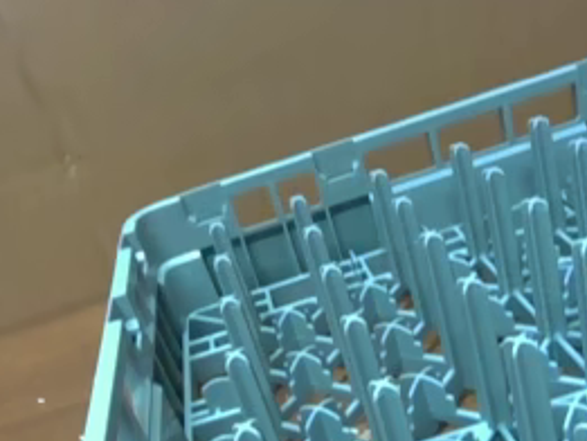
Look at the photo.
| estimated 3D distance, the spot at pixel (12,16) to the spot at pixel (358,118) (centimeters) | 27.7 |
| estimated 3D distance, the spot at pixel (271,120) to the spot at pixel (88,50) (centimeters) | 15.0 |
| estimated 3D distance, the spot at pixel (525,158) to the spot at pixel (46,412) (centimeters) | 37.4 |
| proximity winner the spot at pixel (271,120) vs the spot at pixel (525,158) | spot at pixel (525,158) |
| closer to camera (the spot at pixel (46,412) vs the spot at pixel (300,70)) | spot at pixel (46,412) |
